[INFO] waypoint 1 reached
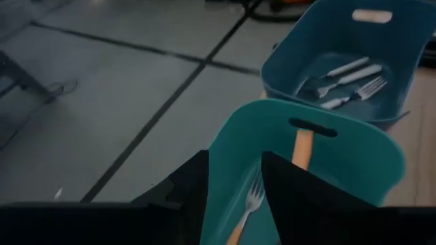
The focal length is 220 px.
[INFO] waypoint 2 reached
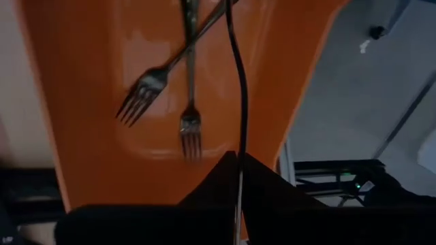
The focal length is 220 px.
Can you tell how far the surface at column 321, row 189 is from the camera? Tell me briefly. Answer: 41.6 centimetres or so.
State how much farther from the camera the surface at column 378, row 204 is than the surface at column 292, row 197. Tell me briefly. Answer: I'd say 33.6 centimetres.
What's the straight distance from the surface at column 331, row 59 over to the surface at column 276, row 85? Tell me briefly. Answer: Somewhere around 126.3 centimetres.
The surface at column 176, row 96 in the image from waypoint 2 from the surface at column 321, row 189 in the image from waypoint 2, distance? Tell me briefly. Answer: Around 33.1 centimetres, point to point.
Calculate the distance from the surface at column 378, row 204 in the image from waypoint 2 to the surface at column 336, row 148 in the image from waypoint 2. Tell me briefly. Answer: Best guess: 148.6 centimetres.
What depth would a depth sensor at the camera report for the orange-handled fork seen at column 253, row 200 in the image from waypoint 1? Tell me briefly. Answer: Maybe 32.1 centimetres.
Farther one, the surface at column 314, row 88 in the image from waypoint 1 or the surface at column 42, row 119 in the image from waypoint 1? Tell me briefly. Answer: The surface at column 42, row 119 in the image from waypoint 1 sits farther back.
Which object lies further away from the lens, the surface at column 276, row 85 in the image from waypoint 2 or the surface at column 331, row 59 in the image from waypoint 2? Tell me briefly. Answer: It would be the surface at column 331, row 59 in the image from waypoint 2.
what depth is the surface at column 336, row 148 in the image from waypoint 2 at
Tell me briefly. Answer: Approximately 174.0 centimetres.
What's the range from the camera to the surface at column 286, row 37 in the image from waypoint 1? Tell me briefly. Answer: I'd estimate 35.1 centimetres.
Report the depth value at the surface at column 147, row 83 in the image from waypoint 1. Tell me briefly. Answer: That's 196.9 centimetres.
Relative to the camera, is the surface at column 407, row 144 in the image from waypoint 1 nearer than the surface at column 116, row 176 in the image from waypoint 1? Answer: Yes
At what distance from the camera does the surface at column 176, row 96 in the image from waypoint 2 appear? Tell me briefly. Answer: It's 25.2 centimetres away.
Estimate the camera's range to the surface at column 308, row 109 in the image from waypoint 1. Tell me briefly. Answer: That's 26.1 centimetres.
